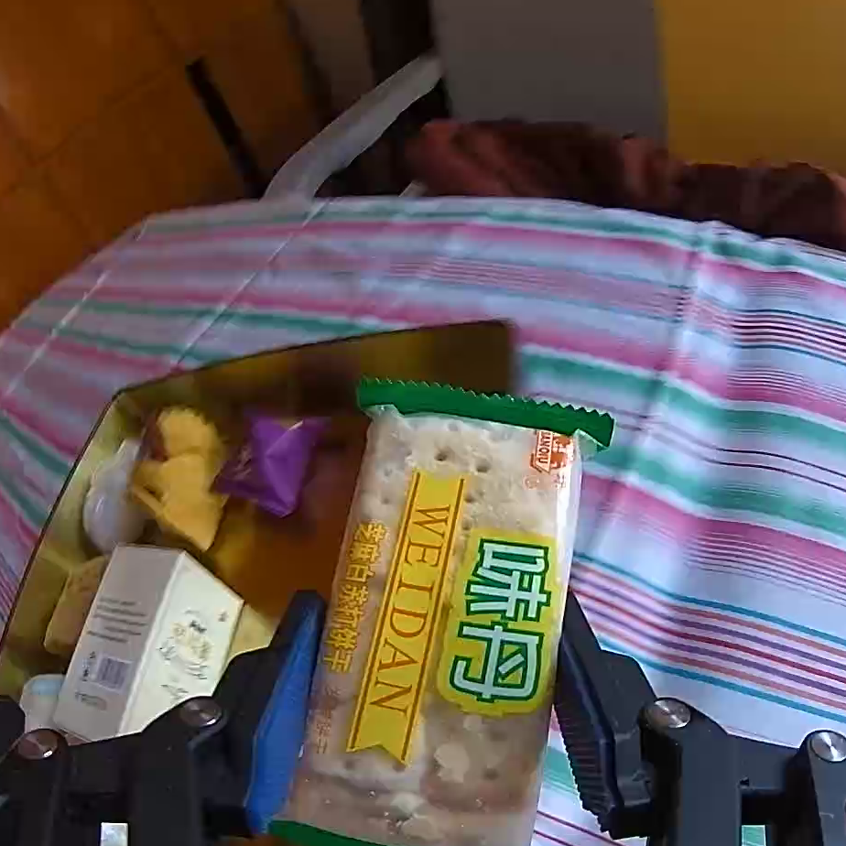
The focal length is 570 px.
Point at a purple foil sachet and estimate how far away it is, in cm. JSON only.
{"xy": [268, 466], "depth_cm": 28.2}
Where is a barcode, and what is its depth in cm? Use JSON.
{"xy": [111, 673], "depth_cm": 20.2}
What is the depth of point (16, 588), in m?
0.341
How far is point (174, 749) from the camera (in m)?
0.065
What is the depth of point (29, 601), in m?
0.263
